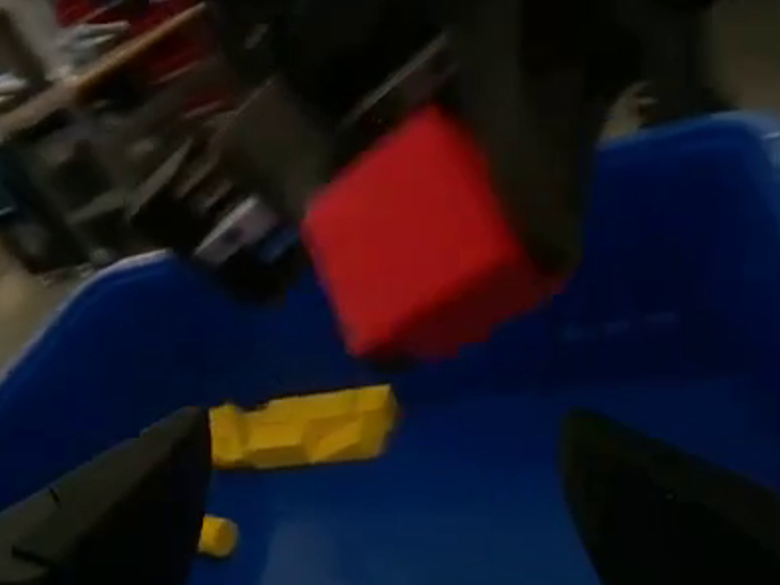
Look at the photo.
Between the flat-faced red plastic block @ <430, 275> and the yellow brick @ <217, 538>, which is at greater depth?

The yellow brick.

